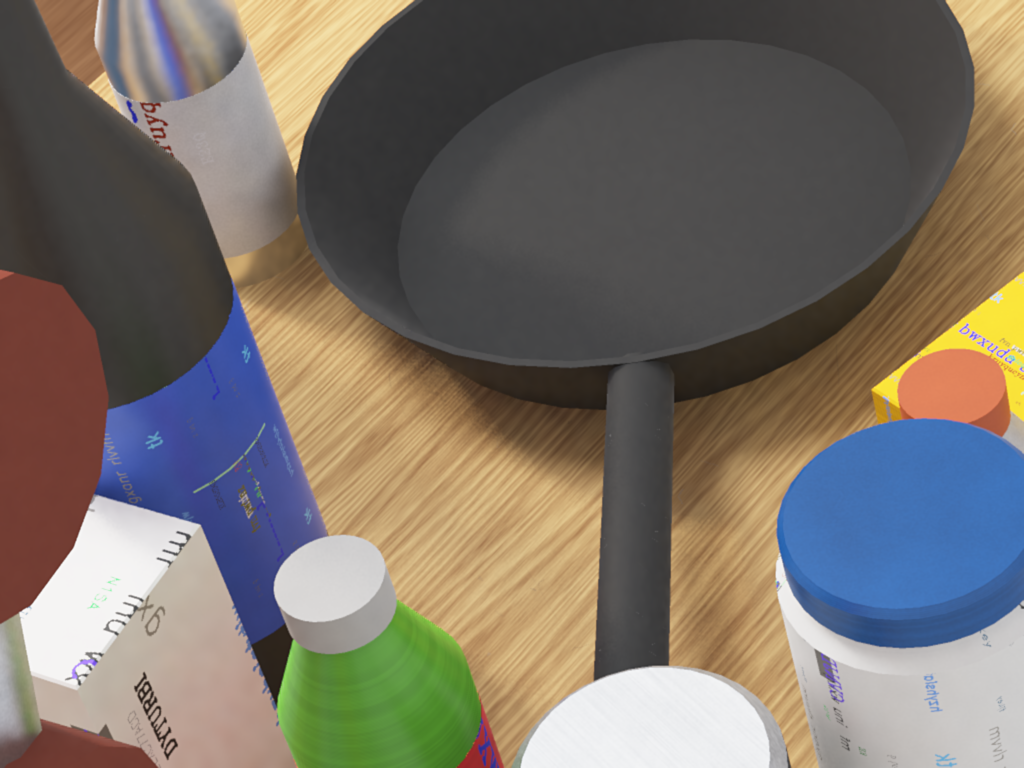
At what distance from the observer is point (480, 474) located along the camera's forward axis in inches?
42.37

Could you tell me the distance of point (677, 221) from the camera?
1138mm

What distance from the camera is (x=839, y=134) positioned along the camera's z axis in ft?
3.781

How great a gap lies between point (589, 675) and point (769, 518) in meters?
0.082

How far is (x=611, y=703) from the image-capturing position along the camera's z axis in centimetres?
84.9

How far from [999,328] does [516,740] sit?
0.662ft

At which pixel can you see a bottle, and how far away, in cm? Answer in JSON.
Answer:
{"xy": [371, 670], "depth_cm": 84.6}

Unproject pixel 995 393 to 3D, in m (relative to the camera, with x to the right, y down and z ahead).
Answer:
(0.133, 0.003, 0.881)

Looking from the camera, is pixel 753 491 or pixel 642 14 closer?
pixel 753 491

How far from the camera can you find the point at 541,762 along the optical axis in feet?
2.757

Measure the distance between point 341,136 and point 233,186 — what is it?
1.89 inches

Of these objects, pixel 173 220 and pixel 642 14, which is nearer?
pixel 173 220

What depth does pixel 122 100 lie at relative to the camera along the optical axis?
1120 millimetres

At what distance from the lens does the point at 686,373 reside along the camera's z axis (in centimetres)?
105.2

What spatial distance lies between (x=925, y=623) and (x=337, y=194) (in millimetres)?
405

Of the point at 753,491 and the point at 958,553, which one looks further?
the point at 753,491

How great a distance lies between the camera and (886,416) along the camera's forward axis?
1.018 m

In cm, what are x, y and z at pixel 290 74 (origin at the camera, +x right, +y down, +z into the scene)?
(-8.6, -12.1, 125.3)
